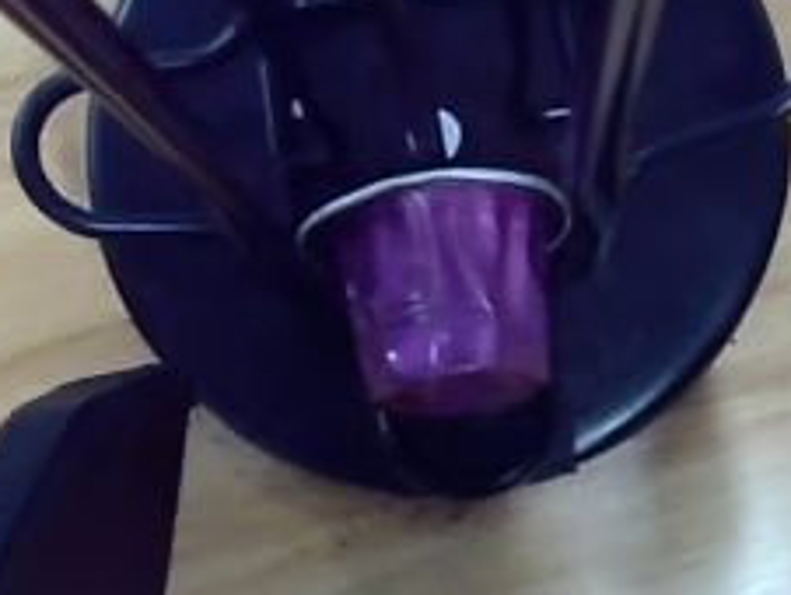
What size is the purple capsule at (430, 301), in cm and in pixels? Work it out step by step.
Real span ≈ 3.1 cm
Edges: (430, 173), (430, 414)
Span in pixels = 414 - 173 = 241 px
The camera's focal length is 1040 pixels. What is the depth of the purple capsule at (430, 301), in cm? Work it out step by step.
Depth = focal length * real span / span in pixels = 1040 * 3.1 / 241 = 13.4 cm
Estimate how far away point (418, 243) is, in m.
0.13
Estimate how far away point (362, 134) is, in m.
0.16
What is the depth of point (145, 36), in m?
0.17
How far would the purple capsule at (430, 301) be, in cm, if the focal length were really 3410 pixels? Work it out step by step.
Depth = focal length * real span / span in pixels = 3410 * 3.1 / 241 = 43.9 cm
